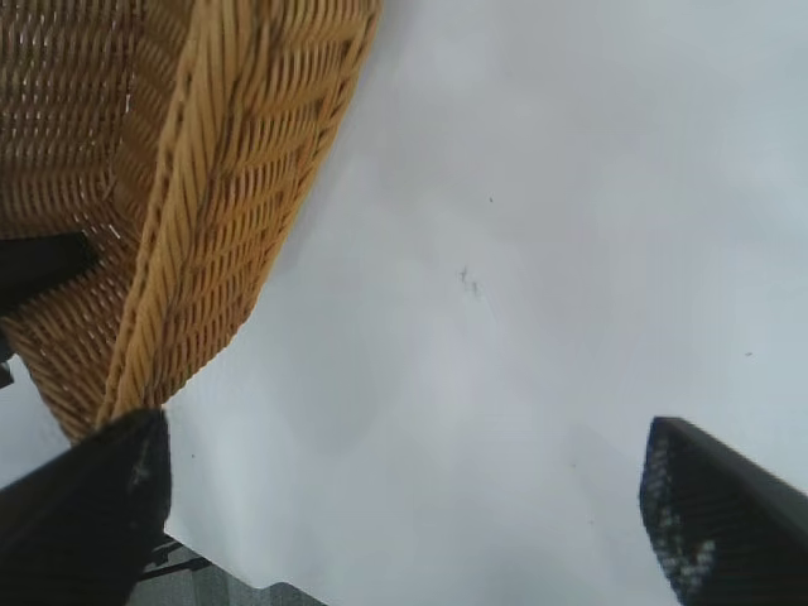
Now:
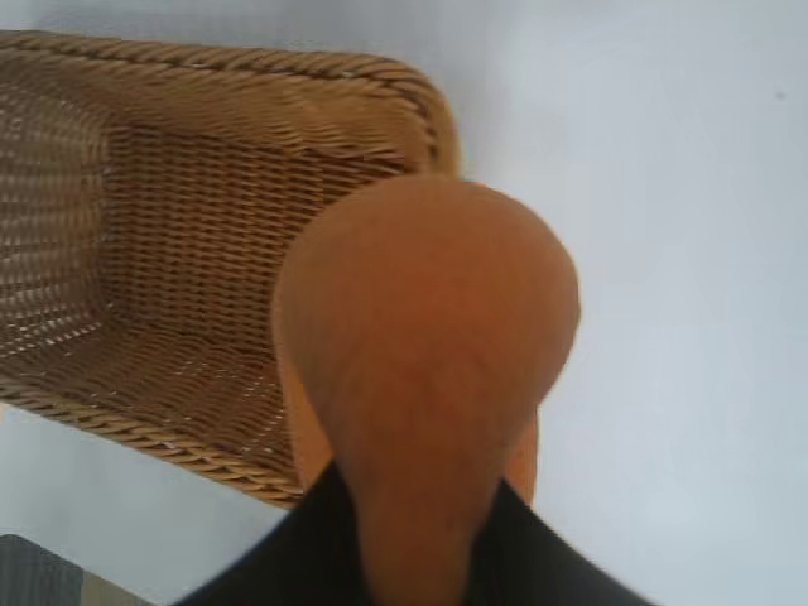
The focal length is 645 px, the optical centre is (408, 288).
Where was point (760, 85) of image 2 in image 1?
out of view
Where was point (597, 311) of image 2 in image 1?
out of view
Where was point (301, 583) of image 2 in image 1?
on the gripper
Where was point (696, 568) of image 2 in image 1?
out of view
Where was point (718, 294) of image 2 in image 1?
out of view
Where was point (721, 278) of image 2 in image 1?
out of view
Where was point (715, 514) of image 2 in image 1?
out of view
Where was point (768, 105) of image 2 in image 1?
out of view
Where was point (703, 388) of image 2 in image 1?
out of view
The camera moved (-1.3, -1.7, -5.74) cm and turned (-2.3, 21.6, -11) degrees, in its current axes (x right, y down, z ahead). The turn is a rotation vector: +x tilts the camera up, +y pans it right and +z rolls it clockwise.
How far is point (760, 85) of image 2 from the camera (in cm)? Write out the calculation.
Match in image 1: out of view, so can't triangulate
Depth ≈ 28.7 cm
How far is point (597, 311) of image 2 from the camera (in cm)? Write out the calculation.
Match in image 1: out of view, so can't triangulate
Depth ≈ 31.2 cm
